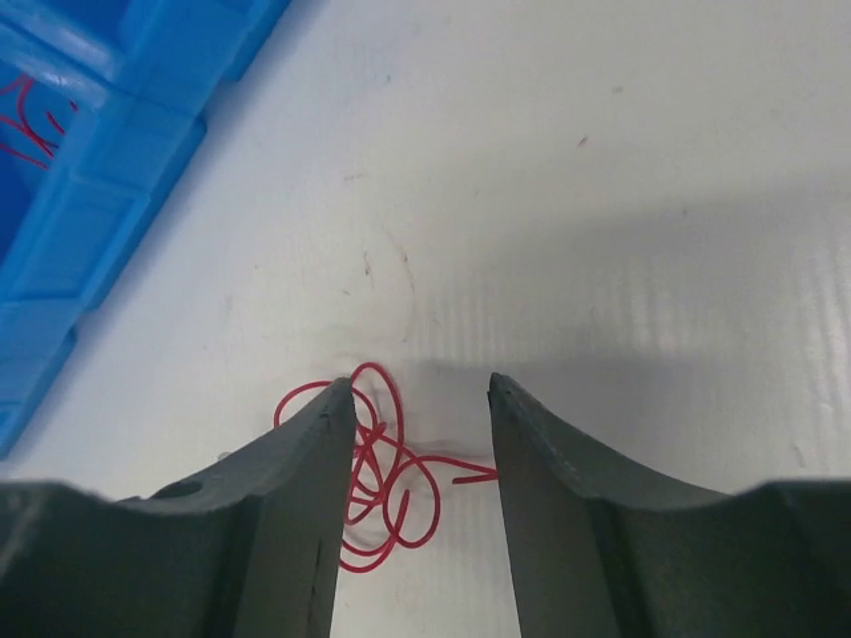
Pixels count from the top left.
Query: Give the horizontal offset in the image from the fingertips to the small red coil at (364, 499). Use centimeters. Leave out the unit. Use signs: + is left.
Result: +2.2
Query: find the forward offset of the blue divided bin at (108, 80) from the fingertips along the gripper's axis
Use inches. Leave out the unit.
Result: 3.7
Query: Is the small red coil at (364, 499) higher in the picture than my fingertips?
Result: no
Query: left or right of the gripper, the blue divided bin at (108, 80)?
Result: left
